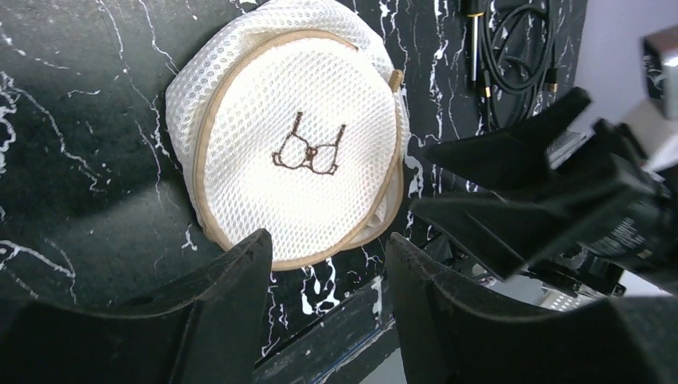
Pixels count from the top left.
Estimate the left/right move needed to align the gripper with the bag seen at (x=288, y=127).
Options: right: 0.026 meters | left: 0.026 meters
left: 0.026 meters
How far must you still advance to be level with the bag?
Options: 0.062 meters | 0.090 meters | 0.042 meters | 0.131 meters
0.090 meters
